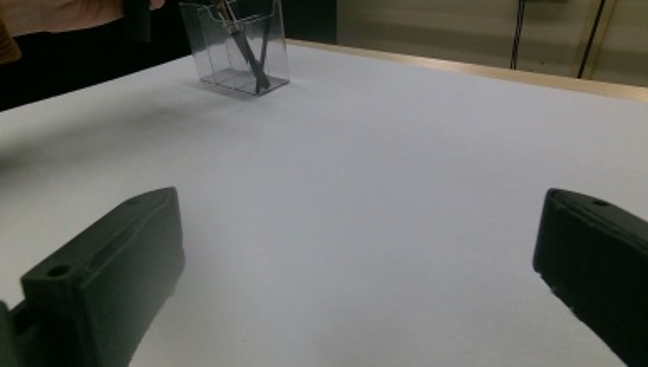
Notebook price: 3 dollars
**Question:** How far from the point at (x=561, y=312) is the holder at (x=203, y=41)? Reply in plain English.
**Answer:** That's roughly 44.9 cm.

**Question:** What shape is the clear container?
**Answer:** Roughly box-shaped, open at the top

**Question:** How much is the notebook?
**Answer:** 3 dollars

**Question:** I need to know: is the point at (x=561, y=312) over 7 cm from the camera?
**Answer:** yes

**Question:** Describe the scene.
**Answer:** Two dark gripper fingers are spread open above a mostly bare white surface. A clear container with a few slender items in it stands near the far edge, and part of a person's hand shows at the upper left.

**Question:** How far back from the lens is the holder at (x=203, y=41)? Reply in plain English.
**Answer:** Estimated at 44.7 cm.

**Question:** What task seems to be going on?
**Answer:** A gripper is held open over a mostly empty table, perhaps about to reach for something.

